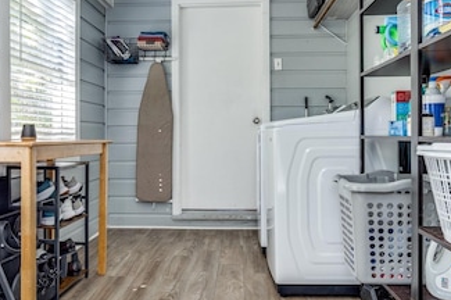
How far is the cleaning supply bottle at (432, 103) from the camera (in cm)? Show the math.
Endpoints: (434, 77), (434, 135)
Physical size ~ 20.7 cm
Size in the image = 135 - 77 = 58 px
Focal length ~ 390 px
Depth = focal length * physical size / size in the image = 390 * 20.7 / 58 = 139.2 cm
